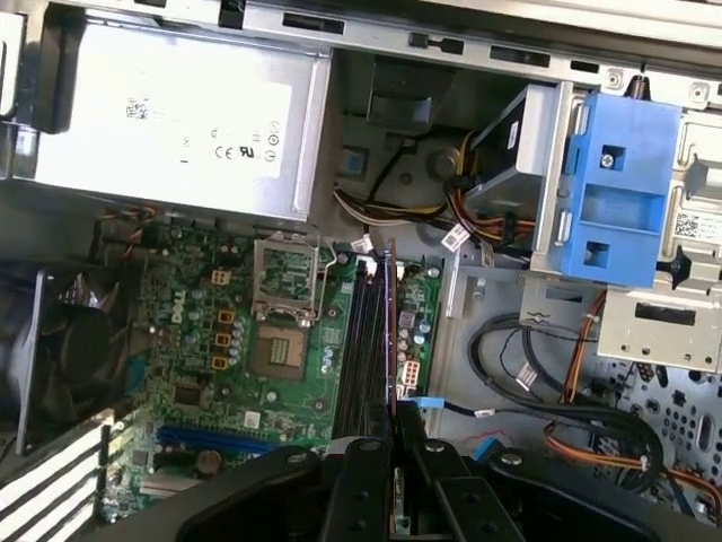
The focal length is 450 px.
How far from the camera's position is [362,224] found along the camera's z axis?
36.1cm

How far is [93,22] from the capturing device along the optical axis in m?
0.203

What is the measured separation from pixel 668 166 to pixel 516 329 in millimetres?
197

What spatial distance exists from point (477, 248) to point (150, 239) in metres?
0.256

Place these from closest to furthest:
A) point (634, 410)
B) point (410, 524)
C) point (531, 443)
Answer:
point (410, 524)
point (634, 410)
point (531, 443)

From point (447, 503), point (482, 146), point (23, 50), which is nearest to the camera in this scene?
point (447, 503)

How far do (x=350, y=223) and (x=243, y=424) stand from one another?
0.603 ft

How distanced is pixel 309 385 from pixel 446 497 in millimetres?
280

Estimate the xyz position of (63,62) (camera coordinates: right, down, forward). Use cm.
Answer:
(-13.7, -9.8, 20.3)

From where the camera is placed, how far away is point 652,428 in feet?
0.987

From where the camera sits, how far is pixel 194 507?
0.276ft

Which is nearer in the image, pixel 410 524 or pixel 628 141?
pixel 410 524

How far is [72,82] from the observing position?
8.03 inches

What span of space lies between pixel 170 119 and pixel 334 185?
0.472 ft

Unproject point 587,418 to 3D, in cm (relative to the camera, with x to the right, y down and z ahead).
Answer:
(16.5, 10.4, 32.4)

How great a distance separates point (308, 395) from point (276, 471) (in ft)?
0.872

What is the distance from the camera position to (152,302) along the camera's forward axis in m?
0.353

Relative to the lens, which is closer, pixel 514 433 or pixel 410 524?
pixel 410 524

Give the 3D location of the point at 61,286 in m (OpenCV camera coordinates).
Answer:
(-0.152, 0.005, 0.223)

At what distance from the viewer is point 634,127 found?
196 mm

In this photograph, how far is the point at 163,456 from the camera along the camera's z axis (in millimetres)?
354

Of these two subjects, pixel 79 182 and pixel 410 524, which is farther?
pixel 79 182

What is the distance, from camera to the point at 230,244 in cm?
35.2
